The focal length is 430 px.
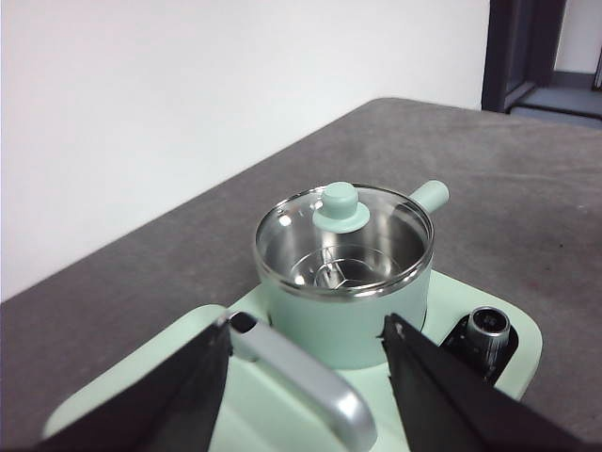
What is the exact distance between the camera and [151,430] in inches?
2.94

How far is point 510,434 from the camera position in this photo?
68 millimetres

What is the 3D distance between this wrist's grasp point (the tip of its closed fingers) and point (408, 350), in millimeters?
35

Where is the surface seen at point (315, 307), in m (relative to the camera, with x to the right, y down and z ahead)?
(0.006, 0.061, 0.324)

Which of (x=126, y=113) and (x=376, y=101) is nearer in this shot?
(x=126, y=113)

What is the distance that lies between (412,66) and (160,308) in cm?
92.6

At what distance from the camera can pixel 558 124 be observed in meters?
0.82

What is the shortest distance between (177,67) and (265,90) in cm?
18.7

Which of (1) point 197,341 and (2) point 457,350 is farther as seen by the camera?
(2) point 457,350

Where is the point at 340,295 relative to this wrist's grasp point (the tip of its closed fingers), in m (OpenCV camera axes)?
(0.023, 0.021, 0.191)

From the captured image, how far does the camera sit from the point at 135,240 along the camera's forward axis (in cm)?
66.1

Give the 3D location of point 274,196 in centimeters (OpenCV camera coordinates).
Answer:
(-5.7, -5.1, 72.0)

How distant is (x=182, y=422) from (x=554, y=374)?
417 mm

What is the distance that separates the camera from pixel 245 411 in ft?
1.01

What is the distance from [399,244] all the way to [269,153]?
500 millimetres

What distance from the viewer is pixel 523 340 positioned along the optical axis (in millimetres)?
372

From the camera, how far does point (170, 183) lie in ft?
2.34

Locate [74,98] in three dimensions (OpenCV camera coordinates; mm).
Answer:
(-304, -167, 561)

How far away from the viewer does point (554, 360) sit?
1.359 ft

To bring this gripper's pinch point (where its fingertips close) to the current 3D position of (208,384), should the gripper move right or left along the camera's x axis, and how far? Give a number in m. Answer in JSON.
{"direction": "left", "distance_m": 0.024}

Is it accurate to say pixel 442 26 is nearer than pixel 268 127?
No

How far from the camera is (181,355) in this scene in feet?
0.32

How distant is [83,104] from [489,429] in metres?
0.63

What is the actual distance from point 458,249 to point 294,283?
1.032ft

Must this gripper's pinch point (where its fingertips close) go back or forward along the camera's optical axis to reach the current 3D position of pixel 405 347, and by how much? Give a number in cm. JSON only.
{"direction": "back", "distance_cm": 2.6}

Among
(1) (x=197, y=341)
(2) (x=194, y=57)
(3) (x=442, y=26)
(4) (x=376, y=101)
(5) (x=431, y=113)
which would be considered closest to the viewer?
(1) (x=197, y=341)

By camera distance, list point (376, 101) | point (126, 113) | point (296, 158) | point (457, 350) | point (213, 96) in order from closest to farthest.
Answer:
1. point (457, 350)
2. point (126, 113)
3. point (213, 96)
4. point (296, 158)
5. point (376, 101)
